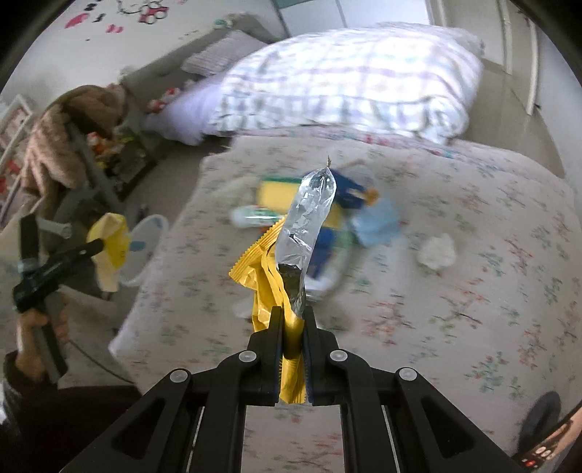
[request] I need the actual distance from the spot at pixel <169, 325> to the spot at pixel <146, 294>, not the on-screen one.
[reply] Somewhere around 95mm.
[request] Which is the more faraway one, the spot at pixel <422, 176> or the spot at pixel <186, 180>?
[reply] The spot at pixel <186, 180> sits farther back.
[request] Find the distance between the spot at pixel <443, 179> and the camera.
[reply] Roughly 265mm.
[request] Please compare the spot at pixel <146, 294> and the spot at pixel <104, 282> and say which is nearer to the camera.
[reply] I'd say the spot at pixel <104, 282>.
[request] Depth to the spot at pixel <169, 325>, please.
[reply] It's roughly 287mm from the lens.
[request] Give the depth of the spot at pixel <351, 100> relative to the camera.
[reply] Roughly 299mm from the viewpoint.
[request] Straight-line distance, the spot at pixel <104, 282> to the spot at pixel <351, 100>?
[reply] Close to 502mm.
